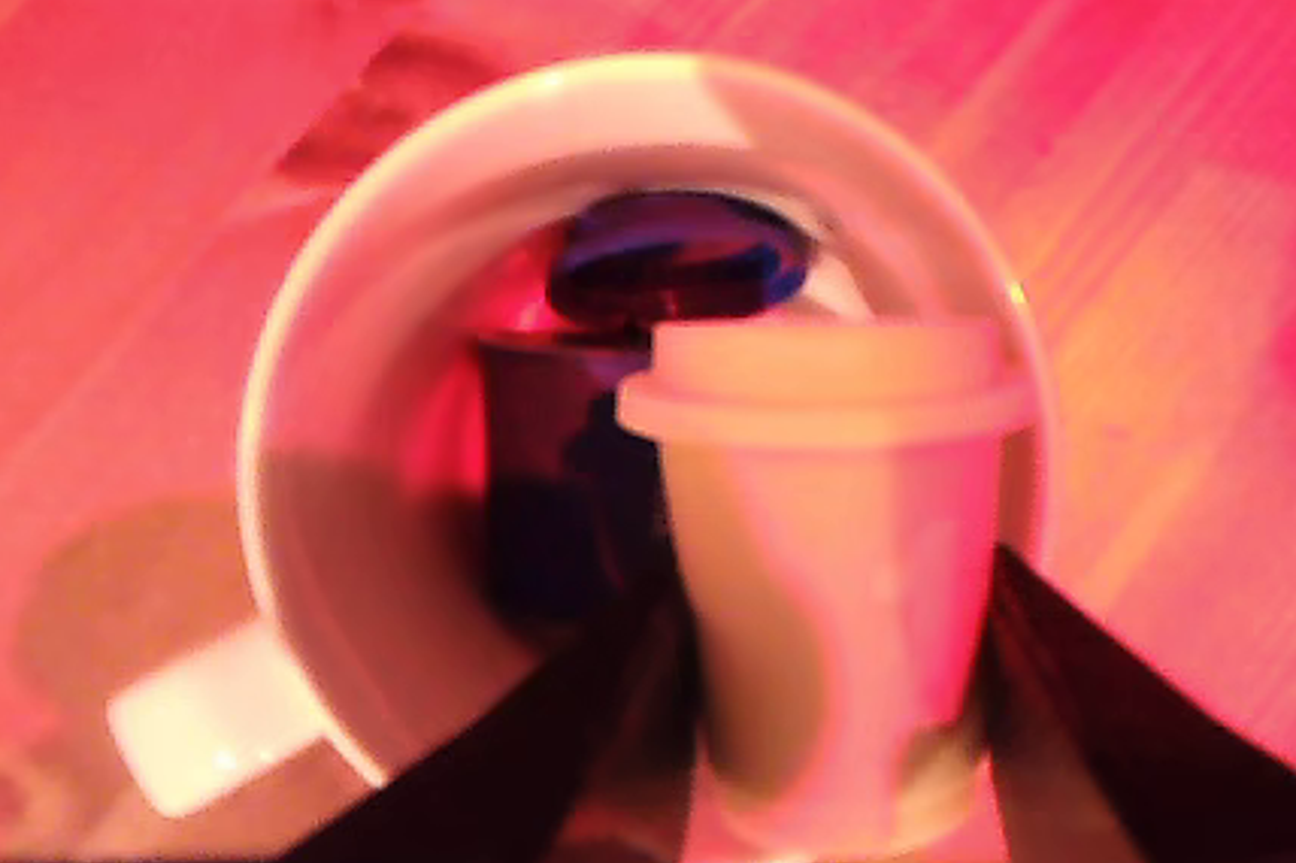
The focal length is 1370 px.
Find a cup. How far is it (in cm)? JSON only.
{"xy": [834, 452], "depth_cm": 10.2}
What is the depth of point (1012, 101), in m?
0.220
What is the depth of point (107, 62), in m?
0.214
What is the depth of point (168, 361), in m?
0.210
